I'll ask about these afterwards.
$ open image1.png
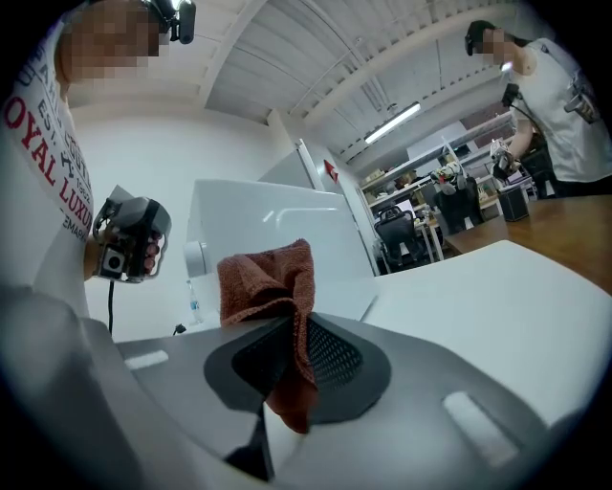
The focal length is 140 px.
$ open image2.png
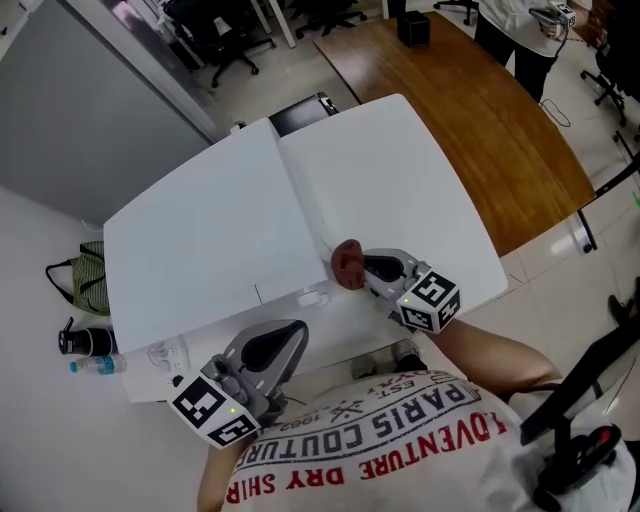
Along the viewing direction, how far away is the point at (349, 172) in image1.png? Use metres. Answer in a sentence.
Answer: It's roughly 3.14 m from the lens.
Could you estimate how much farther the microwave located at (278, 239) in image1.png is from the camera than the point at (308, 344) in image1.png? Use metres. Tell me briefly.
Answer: 0.07 m more distance.
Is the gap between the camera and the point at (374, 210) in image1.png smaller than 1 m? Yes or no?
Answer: no
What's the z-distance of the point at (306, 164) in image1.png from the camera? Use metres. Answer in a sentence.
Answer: The camera is 0.71 m from the point at (306, 164) in image1.png.
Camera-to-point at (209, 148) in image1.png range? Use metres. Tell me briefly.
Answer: 1.03 m from the camera.
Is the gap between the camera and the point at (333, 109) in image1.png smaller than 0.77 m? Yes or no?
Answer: no
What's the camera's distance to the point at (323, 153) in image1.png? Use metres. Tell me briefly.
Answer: Looks like 1.96 m.
